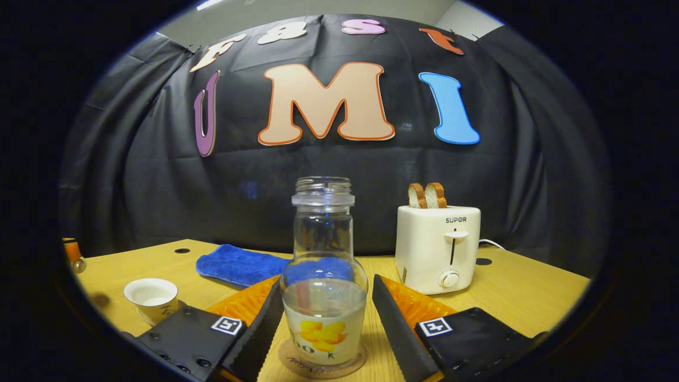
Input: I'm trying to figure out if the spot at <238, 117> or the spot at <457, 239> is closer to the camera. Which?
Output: the spot at <457, 239>
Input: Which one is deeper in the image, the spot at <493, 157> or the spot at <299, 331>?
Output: the spot at <493, 157>
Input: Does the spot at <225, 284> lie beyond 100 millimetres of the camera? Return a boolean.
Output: true
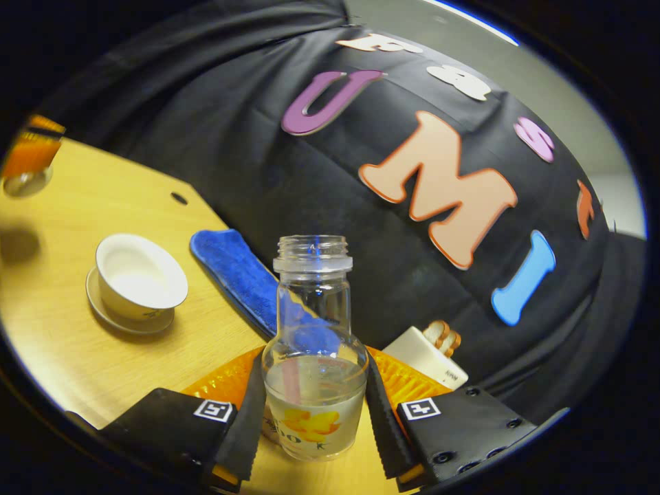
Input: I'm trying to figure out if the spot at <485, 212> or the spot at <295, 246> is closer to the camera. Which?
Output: the spot at <295, 246>
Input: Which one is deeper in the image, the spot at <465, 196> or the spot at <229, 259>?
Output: the spot at <465, 196>
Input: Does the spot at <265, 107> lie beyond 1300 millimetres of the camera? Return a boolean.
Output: false
